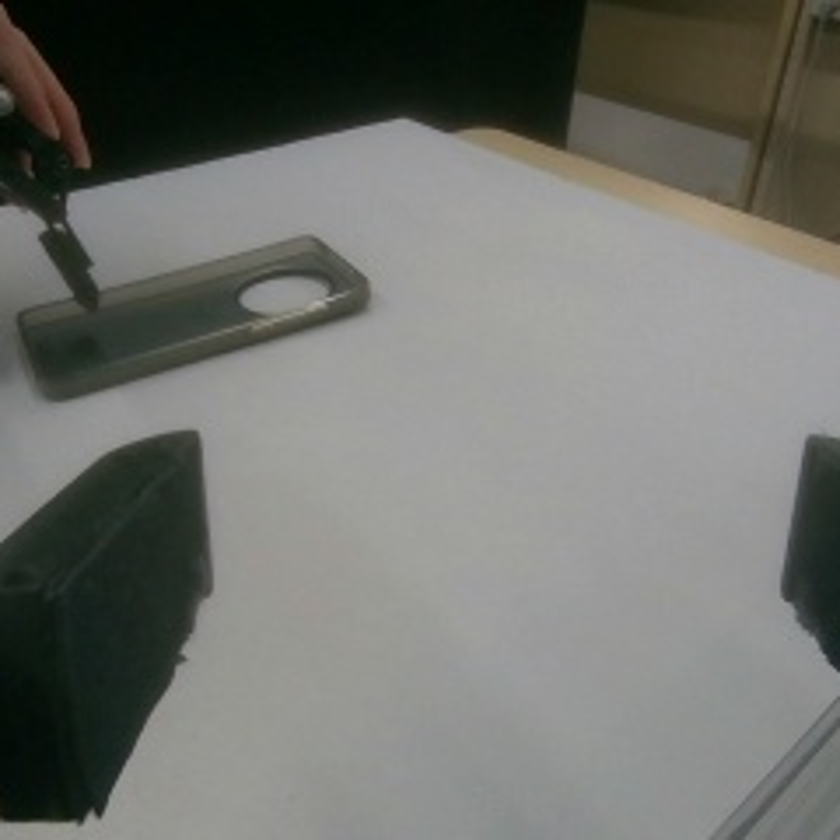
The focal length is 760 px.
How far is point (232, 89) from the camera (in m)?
1.067
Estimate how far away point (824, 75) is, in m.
1.567
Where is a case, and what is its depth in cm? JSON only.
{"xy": [187, 313], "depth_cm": 39.1}
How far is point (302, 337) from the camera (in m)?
0.375
